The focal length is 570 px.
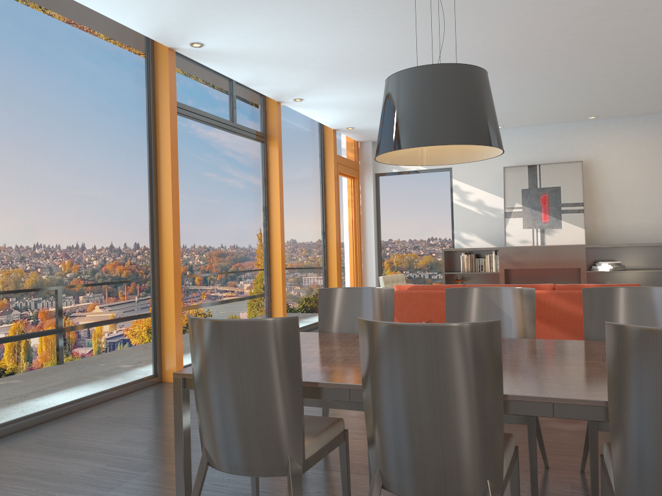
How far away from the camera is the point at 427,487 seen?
183cm

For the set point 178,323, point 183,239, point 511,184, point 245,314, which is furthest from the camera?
point 511,184

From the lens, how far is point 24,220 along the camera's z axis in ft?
13.5

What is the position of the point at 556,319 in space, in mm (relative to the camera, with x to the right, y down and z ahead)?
(1912, 647, 4851)

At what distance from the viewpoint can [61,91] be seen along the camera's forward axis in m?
4.45

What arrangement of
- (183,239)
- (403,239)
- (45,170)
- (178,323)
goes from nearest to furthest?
1. (45,170)
2. (178,323)
3. (183,239)
4. (403,239)

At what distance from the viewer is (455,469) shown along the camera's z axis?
1793 millimetres

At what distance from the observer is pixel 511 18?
194 inches

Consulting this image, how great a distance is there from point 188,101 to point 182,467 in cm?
444

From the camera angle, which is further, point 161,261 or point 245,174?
point 245,174

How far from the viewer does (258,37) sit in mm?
5194

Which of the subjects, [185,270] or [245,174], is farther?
[245,174]

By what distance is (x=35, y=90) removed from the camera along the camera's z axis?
4229mm

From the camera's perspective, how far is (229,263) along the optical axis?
6627 millimetres

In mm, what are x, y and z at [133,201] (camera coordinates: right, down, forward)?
(-1780, -377, 5166)

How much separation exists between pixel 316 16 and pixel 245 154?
2.58 m

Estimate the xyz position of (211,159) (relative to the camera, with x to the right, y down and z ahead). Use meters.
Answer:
(-1.33, -0.92, 6.34)

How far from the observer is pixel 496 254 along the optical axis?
9305mm

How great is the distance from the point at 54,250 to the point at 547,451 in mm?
3685

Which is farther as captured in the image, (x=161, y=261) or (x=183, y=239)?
(x=183, y=239)

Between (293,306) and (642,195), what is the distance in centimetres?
565

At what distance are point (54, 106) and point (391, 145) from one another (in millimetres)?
3164

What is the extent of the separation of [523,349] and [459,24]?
11.1 feet
